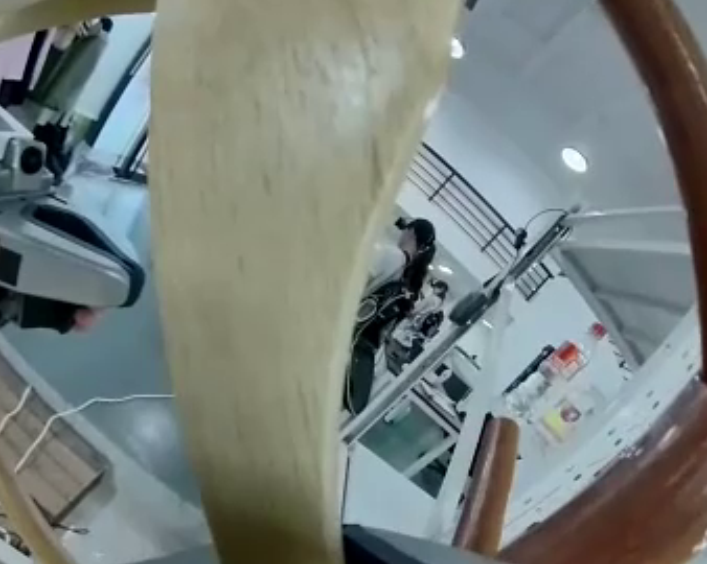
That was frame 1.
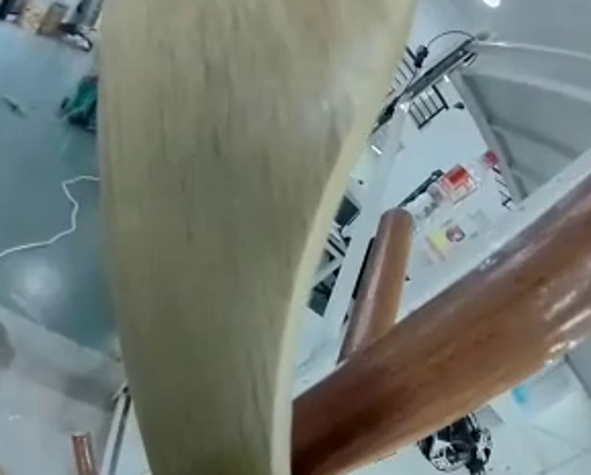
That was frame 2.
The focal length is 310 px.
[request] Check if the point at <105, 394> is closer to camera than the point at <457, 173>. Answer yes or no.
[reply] No.
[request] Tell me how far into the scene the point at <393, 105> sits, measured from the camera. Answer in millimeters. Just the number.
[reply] 749
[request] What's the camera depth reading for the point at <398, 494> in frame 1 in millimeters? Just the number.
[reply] 814
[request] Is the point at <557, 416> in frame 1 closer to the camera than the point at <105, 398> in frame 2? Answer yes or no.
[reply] Yes.
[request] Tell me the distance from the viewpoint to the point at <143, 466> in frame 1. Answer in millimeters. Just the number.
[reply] 1017
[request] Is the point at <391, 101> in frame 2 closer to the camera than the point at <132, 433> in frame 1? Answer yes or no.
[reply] Yes.
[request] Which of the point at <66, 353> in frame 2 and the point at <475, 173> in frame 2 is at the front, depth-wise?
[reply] point at <475, 173> in frame 2
